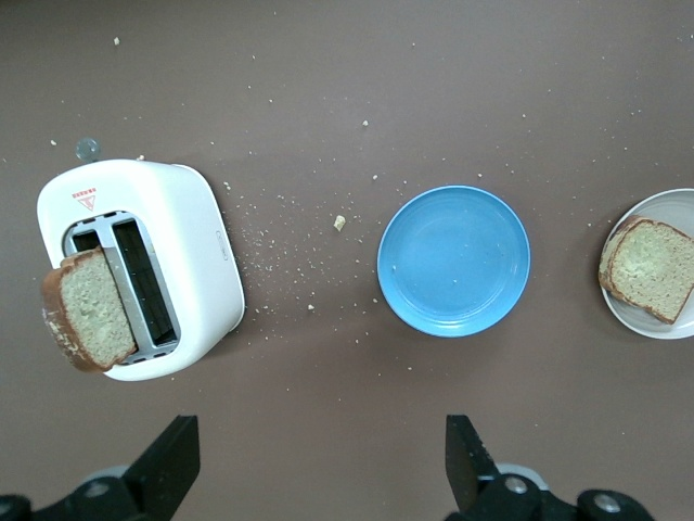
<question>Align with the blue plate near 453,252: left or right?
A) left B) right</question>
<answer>B)</answer>
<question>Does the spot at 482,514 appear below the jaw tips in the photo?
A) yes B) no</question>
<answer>A)</answer>
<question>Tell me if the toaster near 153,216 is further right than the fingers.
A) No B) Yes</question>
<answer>A)</answer>
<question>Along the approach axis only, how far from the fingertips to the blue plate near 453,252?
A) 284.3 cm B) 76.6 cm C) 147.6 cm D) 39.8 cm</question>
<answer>D)</answer>
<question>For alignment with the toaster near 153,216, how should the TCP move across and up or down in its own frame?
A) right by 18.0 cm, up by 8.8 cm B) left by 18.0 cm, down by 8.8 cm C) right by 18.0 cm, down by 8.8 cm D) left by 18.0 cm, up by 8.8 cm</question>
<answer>D)</answer>
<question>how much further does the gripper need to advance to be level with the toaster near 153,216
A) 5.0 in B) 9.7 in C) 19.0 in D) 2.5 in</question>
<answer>B)</answer>
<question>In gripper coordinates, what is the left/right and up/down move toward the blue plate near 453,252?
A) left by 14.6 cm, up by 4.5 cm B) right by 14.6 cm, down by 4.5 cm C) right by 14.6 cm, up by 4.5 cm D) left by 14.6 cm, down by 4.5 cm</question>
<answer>C)</answer>
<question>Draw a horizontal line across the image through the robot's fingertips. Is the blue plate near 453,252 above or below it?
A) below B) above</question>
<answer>B)</answer>
